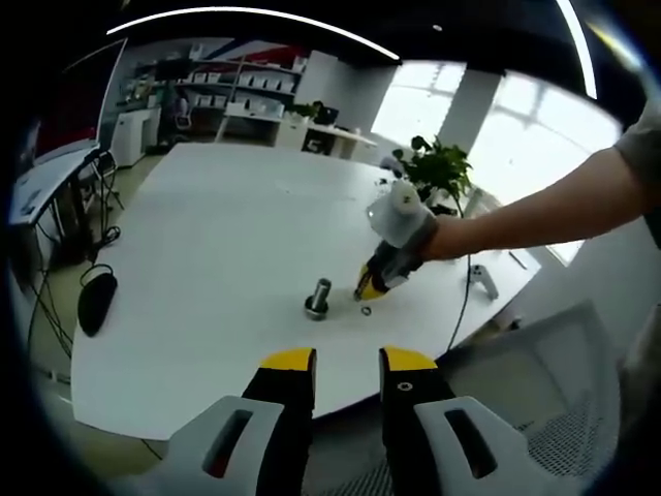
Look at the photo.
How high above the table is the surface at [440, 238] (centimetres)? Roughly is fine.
~18 cm

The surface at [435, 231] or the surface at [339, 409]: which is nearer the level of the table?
The surface at [339, 409]

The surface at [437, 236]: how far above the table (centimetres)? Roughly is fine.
~18 cm

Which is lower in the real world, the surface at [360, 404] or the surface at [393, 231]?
The surface at [360, 404]

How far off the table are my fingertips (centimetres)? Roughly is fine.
~16 cm

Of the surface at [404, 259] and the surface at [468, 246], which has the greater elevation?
The surface at [468, 246]

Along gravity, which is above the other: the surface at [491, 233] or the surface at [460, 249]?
The surface at [491, 233]

